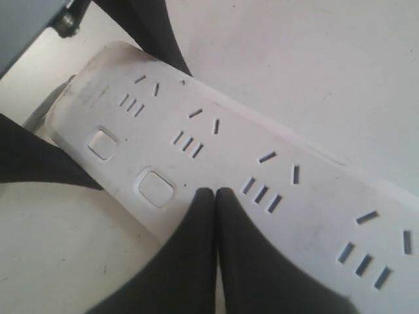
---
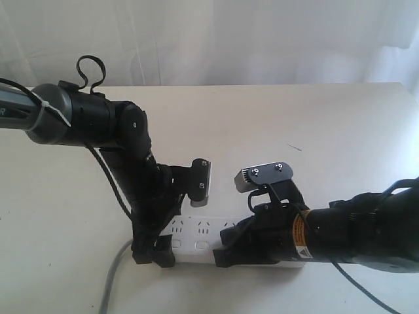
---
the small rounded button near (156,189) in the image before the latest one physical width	1 cm.
